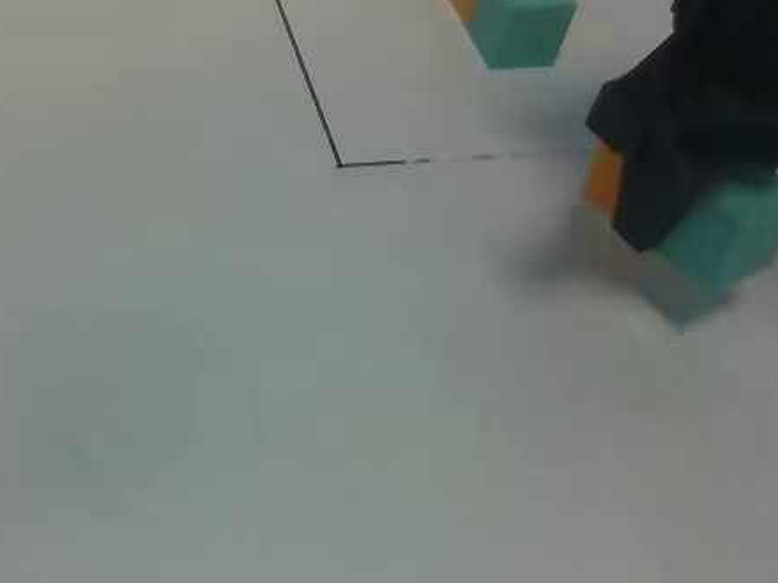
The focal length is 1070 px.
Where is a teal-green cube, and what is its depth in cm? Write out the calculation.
Position in the image: (517, 29)
Endpoints: (469, 30), (566, 30)
Size in the image = 566 - 469 = 97 px
Real size: about 5.3 cm
Depth = focal length * real size / size in the image = 1070 * 5.3 / 97 = 58.5 cm
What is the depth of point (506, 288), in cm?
49.4
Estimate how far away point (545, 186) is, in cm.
53.9
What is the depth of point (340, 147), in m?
0.54
